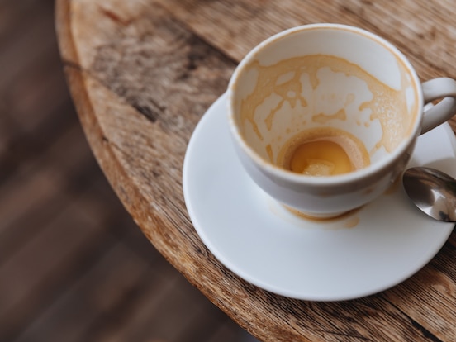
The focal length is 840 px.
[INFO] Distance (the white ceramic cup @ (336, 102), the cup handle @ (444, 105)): 7 cm
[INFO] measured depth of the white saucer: 43 cm
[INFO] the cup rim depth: 39 cm
